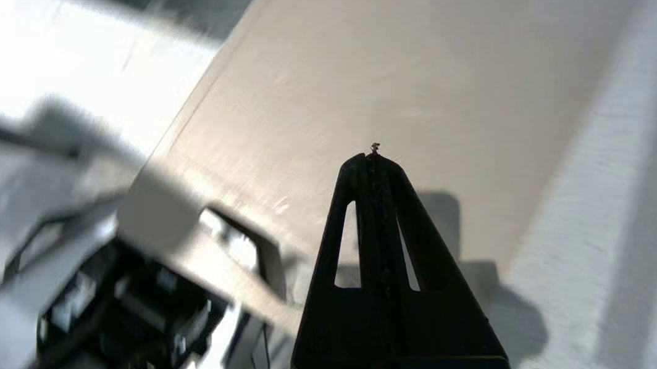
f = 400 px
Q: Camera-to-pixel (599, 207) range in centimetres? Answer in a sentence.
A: Relative to the camera, pixel (599, 207) sits at a depth of 28.6 cm.
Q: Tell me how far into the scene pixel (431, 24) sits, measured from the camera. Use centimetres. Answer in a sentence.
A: Measured from the camera, pixel (431, 24) is 29.0 cm away.
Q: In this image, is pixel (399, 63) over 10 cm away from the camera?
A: yes
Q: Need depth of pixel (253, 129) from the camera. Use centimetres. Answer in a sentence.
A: From the lens, pixel (253, 129) is about 27.6 cm away.
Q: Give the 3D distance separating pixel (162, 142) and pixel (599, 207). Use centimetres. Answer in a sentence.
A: The distance of pixel (162, 142) from pixel (599, 207) is about 31.2 cm.
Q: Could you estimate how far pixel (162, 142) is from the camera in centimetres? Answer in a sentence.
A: The z-distance from the camera to pixel (162, 142) is 27.3 cm.
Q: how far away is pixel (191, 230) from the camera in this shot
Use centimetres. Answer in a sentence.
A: Pixel (191, 230) is at a depth of 26.8 cm.
